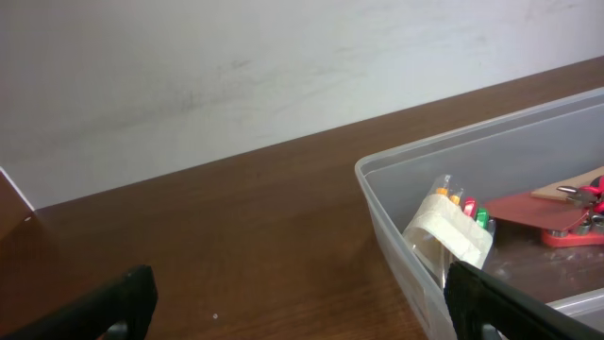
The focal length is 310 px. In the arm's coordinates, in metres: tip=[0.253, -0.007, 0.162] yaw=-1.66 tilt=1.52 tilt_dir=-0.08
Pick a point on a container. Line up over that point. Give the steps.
Container: pixel (535, 146)
Going straight down, the gripper lands: below the picture
Gap right in the picture ≈ 0.223 m
Gap up in the picture ≈ 0.223 m
Picture right, in the arm's axes = (cos(yaw), sin(yaw)) = (cos(-1.66), sin(-1.66)) = (-0.089, -0.996)
Picture up, in the arm's axes = (-sin(yaw), cos(yaw)) = (0.996, -0.089)
Move = gap right * picture right + gap up * picture up = 0.223 * (-0.089, -0.996) + 0.223 * (0.996, -0.089) = (0.202, -0.242) m
Target = tip + move = (0.253, -0.007) + (0.202, -0.242) = (0.455, -0.249) m
Length of the move = sqrt(0.202^2 + (-0.242)^2) = 0.315 m
Lined up to begin with (within 0.02 m)? 0.315 >= 0.02, so no
